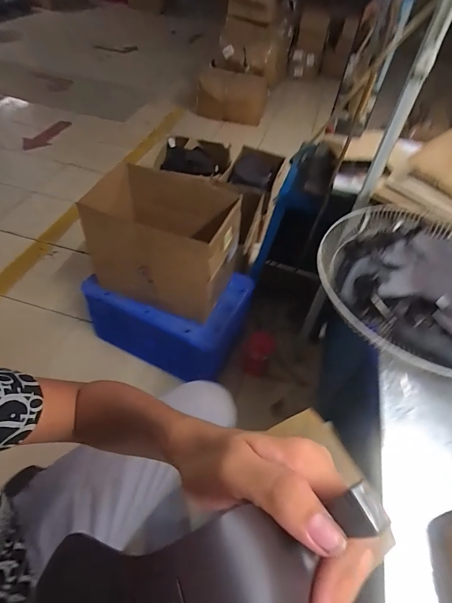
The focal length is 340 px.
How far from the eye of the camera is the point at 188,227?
4.309 feet

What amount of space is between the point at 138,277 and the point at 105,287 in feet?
0.571

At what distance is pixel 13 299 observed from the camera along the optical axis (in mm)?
1613

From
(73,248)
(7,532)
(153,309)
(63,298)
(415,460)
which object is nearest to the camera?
(7,532)

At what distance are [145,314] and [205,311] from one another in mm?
231

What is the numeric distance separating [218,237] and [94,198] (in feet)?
1.342

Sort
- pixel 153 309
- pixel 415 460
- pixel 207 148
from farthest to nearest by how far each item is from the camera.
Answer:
pixel 207 148 → pixel 153 309 → pixel 415 460

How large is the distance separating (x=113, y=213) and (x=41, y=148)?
168.7 cm

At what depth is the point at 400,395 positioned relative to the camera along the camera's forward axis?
564 millimetres

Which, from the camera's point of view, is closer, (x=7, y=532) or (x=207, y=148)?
(x=7, y=532)

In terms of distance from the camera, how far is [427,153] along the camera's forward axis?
892 mm

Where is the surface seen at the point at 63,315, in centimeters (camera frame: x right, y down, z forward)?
(-76.6, 6.5, 161.4)

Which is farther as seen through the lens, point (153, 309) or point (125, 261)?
point (153, 309)

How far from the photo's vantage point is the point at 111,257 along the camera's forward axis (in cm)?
115.0

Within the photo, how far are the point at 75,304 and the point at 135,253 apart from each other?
0.657 m

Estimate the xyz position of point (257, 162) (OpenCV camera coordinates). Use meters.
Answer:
(0.185, -0.813, 2.005)

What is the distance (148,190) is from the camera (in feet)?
4.143

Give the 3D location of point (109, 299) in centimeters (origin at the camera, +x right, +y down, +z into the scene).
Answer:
(-43.5, -0.9, 127.7)

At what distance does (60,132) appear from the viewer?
2299 mm

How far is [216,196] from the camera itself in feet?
4.135

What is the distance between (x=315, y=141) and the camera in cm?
122.6

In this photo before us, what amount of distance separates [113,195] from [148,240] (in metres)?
0.186

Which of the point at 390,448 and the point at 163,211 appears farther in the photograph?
the point at 163,211
